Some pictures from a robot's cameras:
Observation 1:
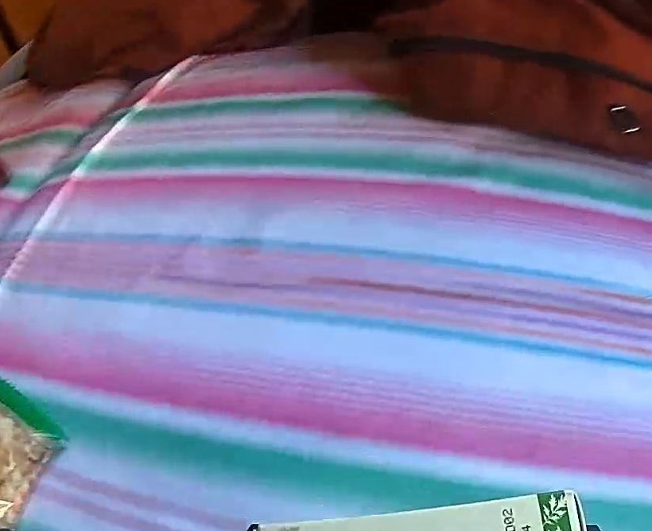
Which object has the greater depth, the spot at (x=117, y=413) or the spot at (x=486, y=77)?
It would be the spot at (x=486, y=77).
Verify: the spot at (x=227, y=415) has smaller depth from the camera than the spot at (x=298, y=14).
yes
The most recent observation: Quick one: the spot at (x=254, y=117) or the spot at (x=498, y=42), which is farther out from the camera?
the spot at (x=254, y=117)
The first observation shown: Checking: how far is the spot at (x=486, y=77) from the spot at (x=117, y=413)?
Straight line: 202 millimetres.
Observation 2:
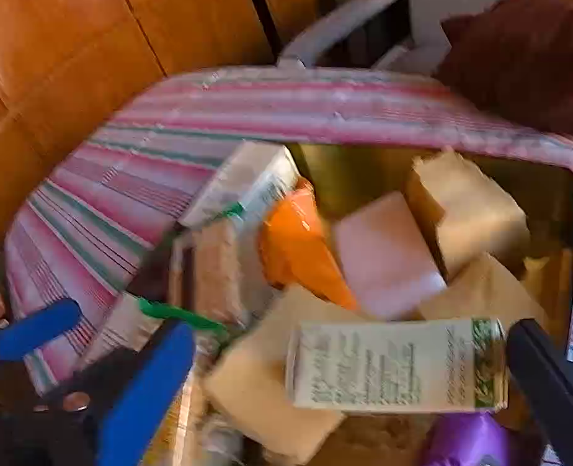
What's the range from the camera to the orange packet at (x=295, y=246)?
The camera is 224 millimetres from the orange packet at (x=295, y=246).
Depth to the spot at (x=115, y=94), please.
Roughly 872 millimetres from the viewpoint.
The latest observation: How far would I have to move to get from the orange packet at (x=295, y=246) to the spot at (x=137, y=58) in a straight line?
Somewhere around 895 millimetres.
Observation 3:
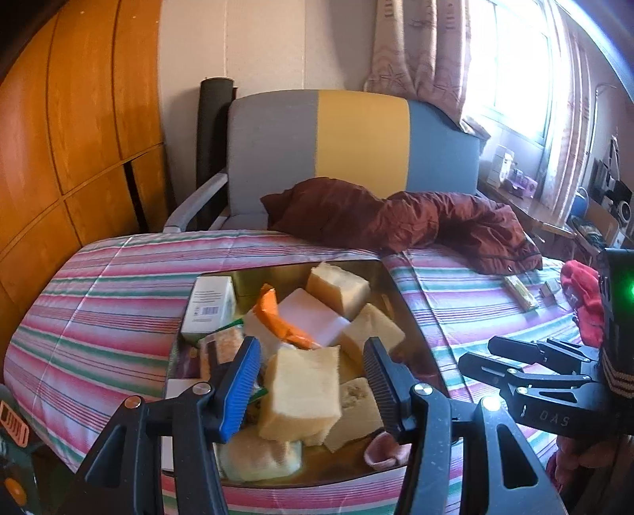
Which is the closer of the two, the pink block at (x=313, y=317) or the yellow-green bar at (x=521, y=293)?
That would be the pink block.
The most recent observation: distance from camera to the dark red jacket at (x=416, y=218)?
It's 412 millimetres away.
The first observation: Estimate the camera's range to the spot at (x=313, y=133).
I'd say 229 millimetres.
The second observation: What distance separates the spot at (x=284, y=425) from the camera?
145 millimetres, roughly.
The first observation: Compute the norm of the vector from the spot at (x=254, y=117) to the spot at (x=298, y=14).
Estimated: 98 millimetres.
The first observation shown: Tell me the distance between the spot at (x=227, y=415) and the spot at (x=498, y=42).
The distance is about 195 millimetres.
